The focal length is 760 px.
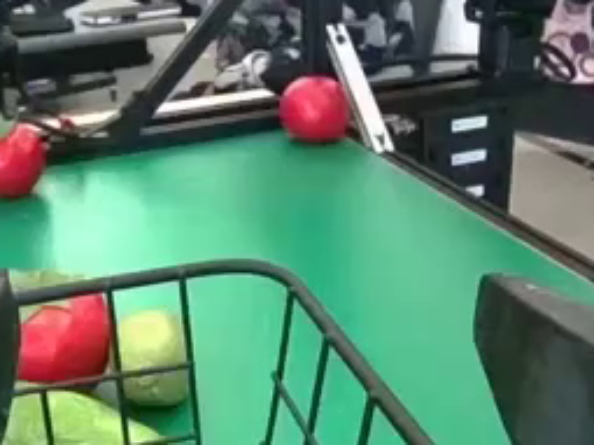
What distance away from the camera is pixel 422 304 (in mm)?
484

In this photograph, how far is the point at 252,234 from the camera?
59.4 centimetres

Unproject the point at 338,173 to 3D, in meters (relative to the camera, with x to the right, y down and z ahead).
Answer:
(0.035, -0.046, 0.704)

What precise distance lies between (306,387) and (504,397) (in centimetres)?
29.7

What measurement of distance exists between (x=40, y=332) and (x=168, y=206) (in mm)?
286

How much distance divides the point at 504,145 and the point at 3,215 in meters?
0.595

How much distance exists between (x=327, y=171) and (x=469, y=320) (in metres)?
0.276

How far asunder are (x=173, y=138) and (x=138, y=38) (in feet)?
1.499

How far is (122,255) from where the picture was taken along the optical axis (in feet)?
1.851

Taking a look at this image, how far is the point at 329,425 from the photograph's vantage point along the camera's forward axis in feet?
1.210

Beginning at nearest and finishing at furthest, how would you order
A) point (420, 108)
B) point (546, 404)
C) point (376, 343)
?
point (546, 404), point (376, 343), point (420, 108)

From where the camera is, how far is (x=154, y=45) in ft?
3.994

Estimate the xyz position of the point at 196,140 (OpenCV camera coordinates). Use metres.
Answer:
(-0.110, -0.089, 0.809)

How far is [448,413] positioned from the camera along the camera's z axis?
0.381 m

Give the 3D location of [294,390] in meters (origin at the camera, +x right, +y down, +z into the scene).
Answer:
(-0.003, 0.085, 0.396)

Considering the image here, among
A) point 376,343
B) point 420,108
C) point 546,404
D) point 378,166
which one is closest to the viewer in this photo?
point 546,404

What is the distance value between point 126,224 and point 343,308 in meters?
0.219

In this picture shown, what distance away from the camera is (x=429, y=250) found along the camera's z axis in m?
0.555

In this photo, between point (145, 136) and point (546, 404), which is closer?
point (546, 404)

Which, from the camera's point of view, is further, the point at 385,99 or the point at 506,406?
the point at 385,99

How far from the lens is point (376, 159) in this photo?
2.396 ft

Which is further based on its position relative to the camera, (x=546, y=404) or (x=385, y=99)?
(x=385, y=99)

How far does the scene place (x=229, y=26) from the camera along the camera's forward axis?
0.847m
